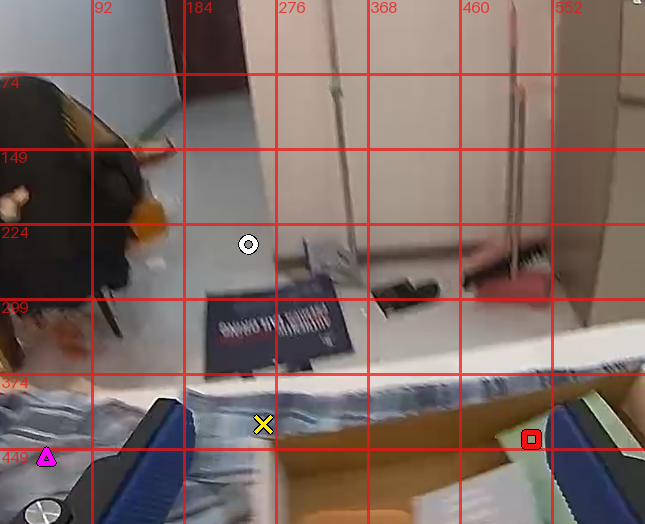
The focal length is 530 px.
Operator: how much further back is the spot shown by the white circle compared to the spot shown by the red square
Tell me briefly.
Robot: 1.82 m, approximately.
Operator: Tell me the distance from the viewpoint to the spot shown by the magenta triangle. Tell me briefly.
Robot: I'd say 0.30 m.
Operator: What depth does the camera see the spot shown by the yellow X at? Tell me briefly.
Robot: Its depth is about 0.34 m.
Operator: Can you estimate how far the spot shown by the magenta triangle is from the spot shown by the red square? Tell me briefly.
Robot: Estimated: 0.30 m.
